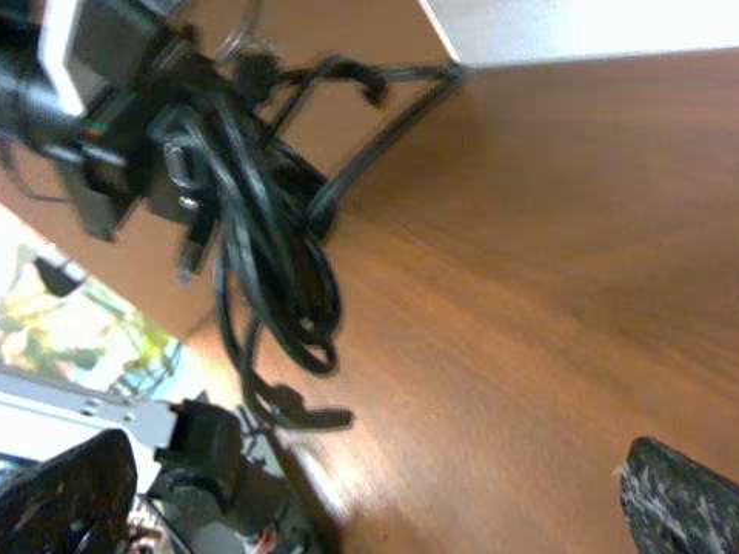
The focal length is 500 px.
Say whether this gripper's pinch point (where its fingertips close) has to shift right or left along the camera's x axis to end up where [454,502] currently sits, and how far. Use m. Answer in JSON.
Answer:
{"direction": "right", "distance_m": 0.072}

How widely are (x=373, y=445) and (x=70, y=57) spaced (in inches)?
17.39

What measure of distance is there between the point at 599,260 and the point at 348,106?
637 millimetres

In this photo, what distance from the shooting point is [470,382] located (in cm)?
50.6

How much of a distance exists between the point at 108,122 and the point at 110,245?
2.407 feet

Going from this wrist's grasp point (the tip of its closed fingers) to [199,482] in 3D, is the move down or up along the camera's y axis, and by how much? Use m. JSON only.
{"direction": "down", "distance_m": 0.136}

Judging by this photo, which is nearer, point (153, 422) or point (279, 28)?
point (153, 422)

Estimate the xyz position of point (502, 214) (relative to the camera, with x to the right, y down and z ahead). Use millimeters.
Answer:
(178, -83, 661)

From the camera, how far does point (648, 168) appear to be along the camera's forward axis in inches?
22.03

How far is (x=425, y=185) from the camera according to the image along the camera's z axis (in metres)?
0.833

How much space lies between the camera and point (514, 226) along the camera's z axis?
62.9 cm

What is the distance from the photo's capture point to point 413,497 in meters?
0.456

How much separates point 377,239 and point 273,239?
604mm

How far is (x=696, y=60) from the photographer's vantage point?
63.9 cm

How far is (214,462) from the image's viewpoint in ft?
1.398

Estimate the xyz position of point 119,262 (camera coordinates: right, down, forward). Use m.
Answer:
(-0.434, -0.025, 0.880)

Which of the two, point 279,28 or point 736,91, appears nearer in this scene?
point 736,91

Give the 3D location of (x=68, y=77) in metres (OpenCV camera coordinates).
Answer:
(-0.116, -0.077, 0.194)

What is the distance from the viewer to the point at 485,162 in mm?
772

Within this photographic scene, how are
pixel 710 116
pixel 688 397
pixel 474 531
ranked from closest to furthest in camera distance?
pixel 688 397, pixel 474 531, pixel 710 116

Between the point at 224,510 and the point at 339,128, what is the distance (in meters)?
0.749

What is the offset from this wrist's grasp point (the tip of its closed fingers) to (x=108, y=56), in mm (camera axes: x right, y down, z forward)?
(-96, -114, 86)

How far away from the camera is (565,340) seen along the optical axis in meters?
0.473

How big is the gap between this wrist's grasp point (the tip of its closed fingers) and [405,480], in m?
0.412

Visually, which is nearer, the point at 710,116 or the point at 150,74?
the point at 150,74

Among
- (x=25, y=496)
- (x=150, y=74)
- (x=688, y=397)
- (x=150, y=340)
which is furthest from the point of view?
(x=150, y=340)

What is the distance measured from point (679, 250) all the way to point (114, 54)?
1.587ft
